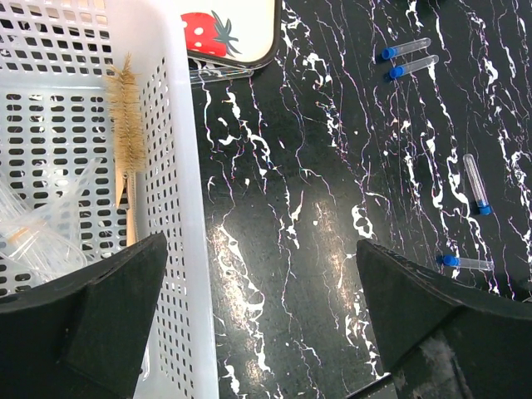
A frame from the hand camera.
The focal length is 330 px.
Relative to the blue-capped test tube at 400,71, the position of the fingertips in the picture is lower.
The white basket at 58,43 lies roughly 24.4 cm from the fingertips.
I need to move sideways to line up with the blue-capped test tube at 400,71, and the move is 17.4 cm to the right.
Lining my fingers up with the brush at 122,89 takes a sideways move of 11.6 cm to the left.
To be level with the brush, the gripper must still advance 15.5 cm.
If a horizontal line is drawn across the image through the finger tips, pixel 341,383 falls below it.
